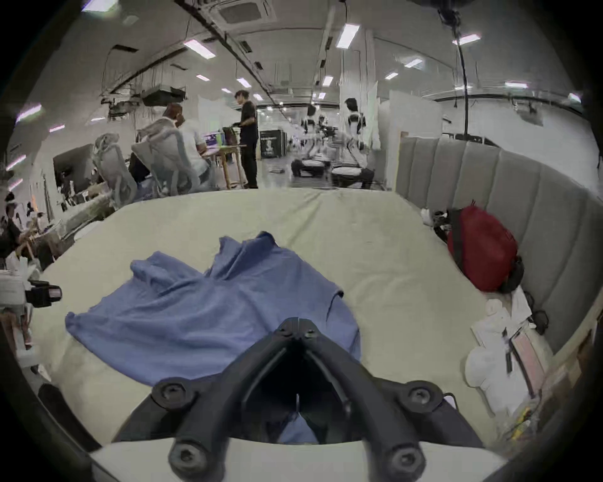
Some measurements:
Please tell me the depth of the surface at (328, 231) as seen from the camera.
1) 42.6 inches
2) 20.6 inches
2
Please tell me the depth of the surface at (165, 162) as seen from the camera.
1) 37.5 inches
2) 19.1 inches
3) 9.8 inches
1
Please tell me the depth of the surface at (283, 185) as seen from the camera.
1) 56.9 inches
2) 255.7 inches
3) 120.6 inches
3
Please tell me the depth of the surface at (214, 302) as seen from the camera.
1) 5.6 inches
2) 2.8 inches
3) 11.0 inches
3
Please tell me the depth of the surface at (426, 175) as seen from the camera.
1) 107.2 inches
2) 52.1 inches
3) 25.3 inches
3
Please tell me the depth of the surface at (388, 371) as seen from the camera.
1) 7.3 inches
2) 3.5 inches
1
